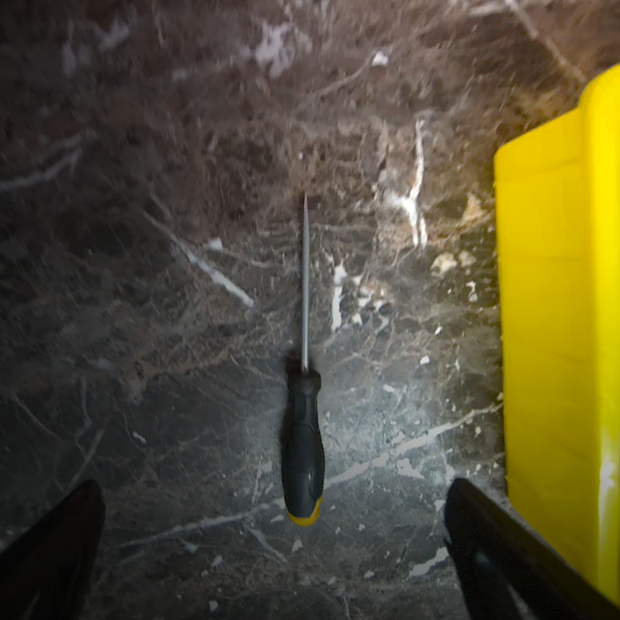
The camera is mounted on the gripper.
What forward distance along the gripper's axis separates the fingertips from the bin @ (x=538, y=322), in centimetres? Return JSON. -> {"answer_cm": 10.1}
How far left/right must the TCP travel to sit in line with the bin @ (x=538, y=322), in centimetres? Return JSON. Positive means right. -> {"right_cm": 14.6}
